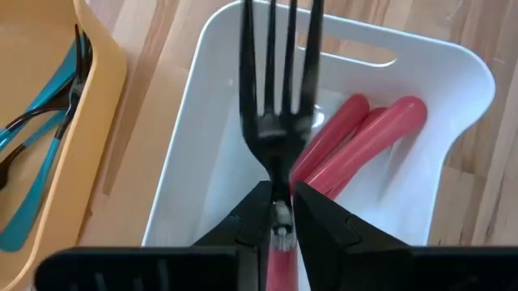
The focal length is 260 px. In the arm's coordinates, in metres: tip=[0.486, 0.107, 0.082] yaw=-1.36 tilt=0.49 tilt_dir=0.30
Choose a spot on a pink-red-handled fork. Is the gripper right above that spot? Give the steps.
Pink-red-handled fork: at (278, 121)
Spot straight below the gripper: (284, 193)
Error right in the image: about -0.003 m
Error up in the image: about 0.028 m
Image right, in the arm's axes = (cos(yaw), sin(yaw)) = (cos(-1.36), sin(-1.36)) = (0.209, -0.978)
Image up, in the arm's axes = (-sin(yaw), cos(yaw)) = (0.978, 0.209)
Move = error right * image right + error up * image up = -0.003 * (0.209, -0.978) + 0.028 * (0.978, 0.209) = (0.027, 0.009) m
Target = tip + move = (0.486, 0.107) + (0.027, 0.009) = (0.513, 0.116) m
Length of the move = sqrt(0.027^2 + 0.009^2) = 0.028 m
Lined up (within 0.02 m)? 0.028 >= 0.02, so no
